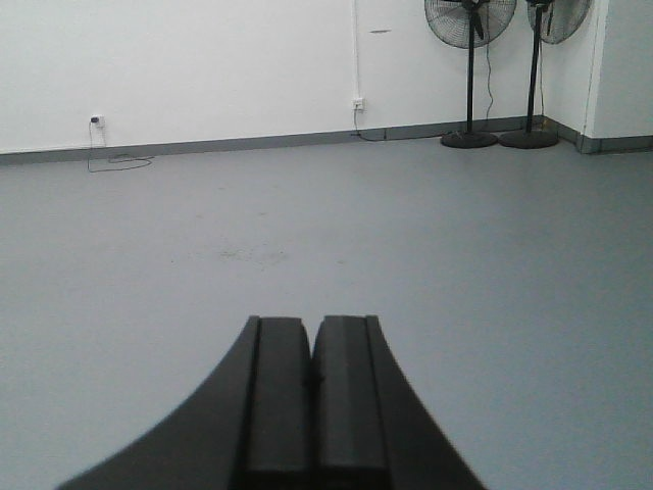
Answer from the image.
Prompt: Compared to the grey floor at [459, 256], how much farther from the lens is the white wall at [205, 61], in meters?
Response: ~1.65 m

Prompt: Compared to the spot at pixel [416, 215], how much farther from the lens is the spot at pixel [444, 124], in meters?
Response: ~1.34 m

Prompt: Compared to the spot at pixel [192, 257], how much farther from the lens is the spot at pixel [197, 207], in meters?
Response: ~0.59 m

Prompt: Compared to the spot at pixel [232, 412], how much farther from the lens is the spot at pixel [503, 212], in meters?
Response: ~2.33 m

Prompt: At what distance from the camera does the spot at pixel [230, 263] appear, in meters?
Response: ~2.16 m

